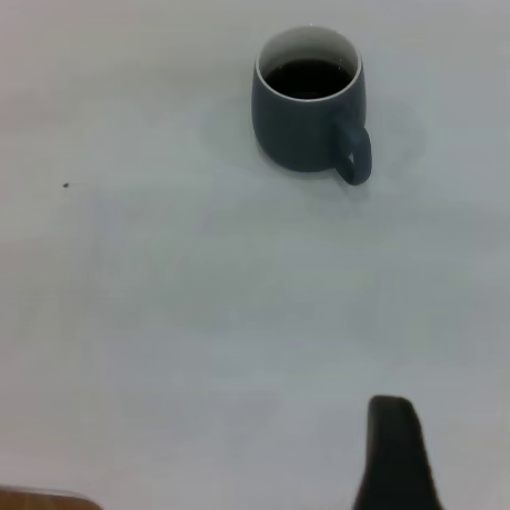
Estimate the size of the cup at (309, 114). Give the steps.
True size: about 12.0 cm
Opposite edges: (301, 27), (315, 171)
Size in pixels = sqrt((315 - 301)^2 + (171 - 27)^2) = 145 px
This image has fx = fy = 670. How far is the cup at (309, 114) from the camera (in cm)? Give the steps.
Distance from the camera = focal length * true size / size in pixels = 670 * 12.0 / 145 = 55.4 cm
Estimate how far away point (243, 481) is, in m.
0.45
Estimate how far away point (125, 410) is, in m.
0.47
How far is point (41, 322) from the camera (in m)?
0.51
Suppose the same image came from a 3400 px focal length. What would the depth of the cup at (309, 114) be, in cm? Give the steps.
Distance from the camera = focal length * true size / size in pixels = 3400 * 12.0 / 145 = 281.4 cm
